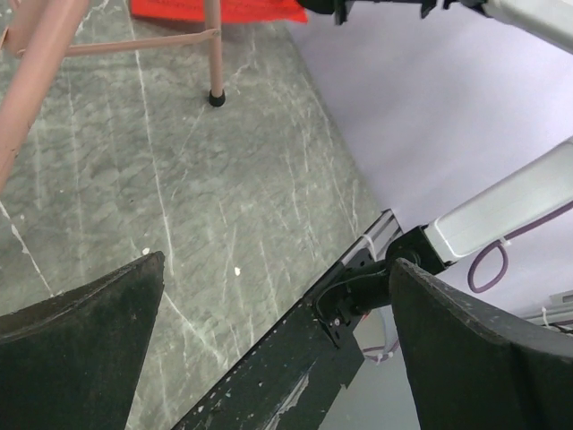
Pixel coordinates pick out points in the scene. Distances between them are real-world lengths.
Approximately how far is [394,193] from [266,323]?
46.6cm

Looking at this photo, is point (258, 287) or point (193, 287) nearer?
point (193, 287)

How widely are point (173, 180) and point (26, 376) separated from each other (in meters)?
0.333

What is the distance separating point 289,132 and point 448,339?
540 mm

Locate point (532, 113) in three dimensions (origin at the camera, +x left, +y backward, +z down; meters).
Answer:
(-0.405, -0.626, -0.167)

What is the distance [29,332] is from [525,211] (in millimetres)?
455

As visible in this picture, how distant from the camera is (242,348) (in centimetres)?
38.1

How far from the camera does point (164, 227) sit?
36.5cm

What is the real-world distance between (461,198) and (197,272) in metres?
0.551

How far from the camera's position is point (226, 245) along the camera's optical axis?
0.417m

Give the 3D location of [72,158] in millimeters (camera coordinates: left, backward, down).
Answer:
(176, -321, -47)

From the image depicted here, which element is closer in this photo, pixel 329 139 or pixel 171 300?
pixel 171 300

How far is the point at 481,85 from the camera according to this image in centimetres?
65.1

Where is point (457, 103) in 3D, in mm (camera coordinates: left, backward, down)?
(-302, -677, -197)

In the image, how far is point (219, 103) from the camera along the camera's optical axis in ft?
1.580

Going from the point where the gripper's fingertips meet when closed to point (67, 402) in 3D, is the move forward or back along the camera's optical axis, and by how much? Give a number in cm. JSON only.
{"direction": "back", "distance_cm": 6.3}

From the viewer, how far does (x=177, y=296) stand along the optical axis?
0.348 meters

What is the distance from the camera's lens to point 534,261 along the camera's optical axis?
0.702m

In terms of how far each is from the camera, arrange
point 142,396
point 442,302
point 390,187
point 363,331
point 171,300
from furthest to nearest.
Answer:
point 390,187, point 363,331, point 171,300, point 142,396, point 442,302

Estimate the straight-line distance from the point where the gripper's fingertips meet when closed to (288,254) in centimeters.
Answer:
34.3

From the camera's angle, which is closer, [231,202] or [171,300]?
[171,300]

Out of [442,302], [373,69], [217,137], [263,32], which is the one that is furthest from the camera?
[373,69]

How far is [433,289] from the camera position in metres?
0.106

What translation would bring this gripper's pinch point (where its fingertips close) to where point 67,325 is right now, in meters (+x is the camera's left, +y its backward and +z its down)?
(0.045, 0.063, 0.006)

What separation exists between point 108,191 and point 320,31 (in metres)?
0.581

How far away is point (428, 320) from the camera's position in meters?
0.106

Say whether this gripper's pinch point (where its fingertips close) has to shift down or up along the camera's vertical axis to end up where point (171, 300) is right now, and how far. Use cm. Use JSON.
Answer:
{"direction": "down", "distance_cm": 5.7}
